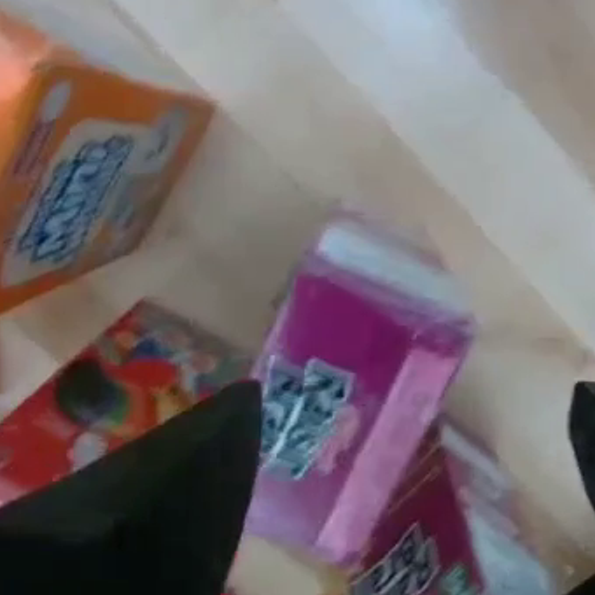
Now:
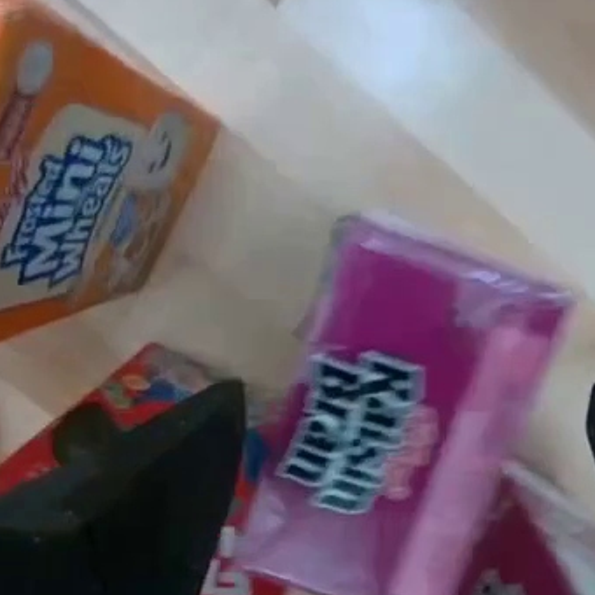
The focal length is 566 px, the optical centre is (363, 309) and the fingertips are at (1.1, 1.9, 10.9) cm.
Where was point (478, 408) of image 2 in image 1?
[393, 410]
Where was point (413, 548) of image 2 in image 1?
[337, 511]
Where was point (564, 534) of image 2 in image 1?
[481, 501]
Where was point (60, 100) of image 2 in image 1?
[74, 119]
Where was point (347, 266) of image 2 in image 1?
[301, 291]
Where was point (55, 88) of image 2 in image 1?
[71, 111]
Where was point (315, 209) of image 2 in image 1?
[297, 190]
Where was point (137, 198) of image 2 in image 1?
[135, 182]
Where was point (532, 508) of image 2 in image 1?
[457, 476]
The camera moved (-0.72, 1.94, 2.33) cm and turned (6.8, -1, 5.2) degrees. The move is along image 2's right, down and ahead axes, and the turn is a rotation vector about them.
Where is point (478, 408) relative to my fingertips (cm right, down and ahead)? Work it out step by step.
Match in image 1: (393, 410)
Lens distortion: small
Without the rotation = (393, 410) rotated by (-6.8, 1, -5.2) degrees = (416, 478)
Parallax in y = 478 - 408 = 70 px
Pixels from centre = 478 - 309 = 169 px
Depth = (focal length × move down - pixels from centre × move ahead) / parallax = (566 × 1.94 - 169 × 2.33) / 70 = (1098.04 - 393.77) / 70 = 704.27 / 70 = 10.1 cm
Right of the camera = (x - centre x) × depth / focal length = (478 - 363) × 10.1 / 566 = 2.1 cm
Down from the camera = (y - centre y) × depth / focal length = (408 - 309) × 10.1 / 566 = 1.8 cm
Offset = (right, down, depth) - fingertips = (2.1, 1.8, 10.1) - (1.1, 1.9, 10.9) = (1.0, -0.1, -0.8) cm
Would closing now pinch that exact spot? yes
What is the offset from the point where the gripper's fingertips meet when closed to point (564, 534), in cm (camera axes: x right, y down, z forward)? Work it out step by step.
Match in image 1: (481, 501)
Lens distortion: small
Without the rotation = (481, 501) rotated by (-6.8, 1, -5.2) degrees = (518, 567)
Parallax in x = 518 - 564 = -46 px
Pixels from centre = 518 - 363 = 155 px
Depth = (focal length × move right - pixels from centre × move ahead) / parallax = (566 × (-0.72) - 155 × 2.33) / (-46) = (-407.52 - 361.15) / (-46) = -768.67 / (-46) = 16.7 cm
Right of the camera = (x - centre x) × depth / focal length = (564 - 363) × 16.7 / 566 = 5.9 cm
Down from the camera = (y - centre y) × depth / focal length = (534 - 309) × 16.7 / 566 = 6.6 cm
Offset = (right, down, depth) - fingertips = (5.9, 6.6, 16.7) - (1.1, 1.9, 10.9) = (4.8, 4.7, 5.8) cm
Would closing now pinch that exact spot? no
